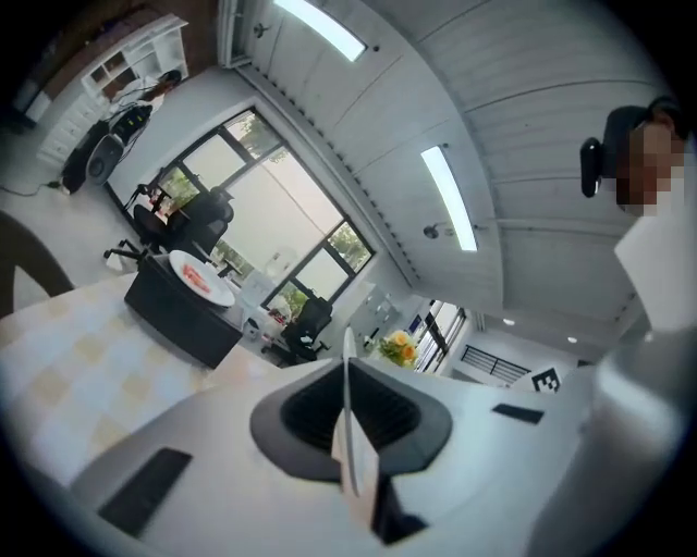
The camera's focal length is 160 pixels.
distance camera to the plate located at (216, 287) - 0.30 m
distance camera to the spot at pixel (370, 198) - 2.67 m
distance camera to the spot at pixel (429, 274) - 3.20 m
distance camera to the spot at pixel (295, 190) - 2.52 m
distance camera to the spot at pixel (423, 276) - 3.43 m
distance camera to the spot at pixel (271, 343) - 2.04 m
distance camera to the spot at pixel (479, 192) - 1.36 m
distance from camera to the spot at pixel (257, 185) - 2.22 m
